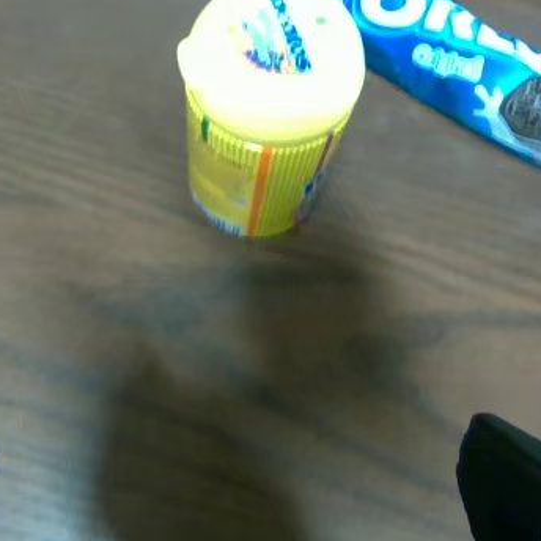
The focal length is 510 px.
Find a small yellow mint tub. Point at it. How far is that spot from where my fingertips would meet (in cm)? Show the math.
Where the fingertips would meet: pixel (215, 439), depth ≈ 9.5 cm
Small yellow mint tub: pixel (271, 51), depth ≈ 14.7 cm
Forward = object depth - fingertip depth = 14.7 - 9.5 = 5.2 cm
Right of the fingertips ≈ 1.5 cm
Down from the fingertips ≈ -9.3 cm
Straight-line distance = √(forward² + right² + down²) = √(5.2² + 1.5² + (-9.3)²) = 10.8 cm
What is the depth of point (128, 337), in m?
0.21
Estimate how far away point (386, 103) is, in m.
0.26
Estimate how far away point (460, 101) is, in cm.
23.8
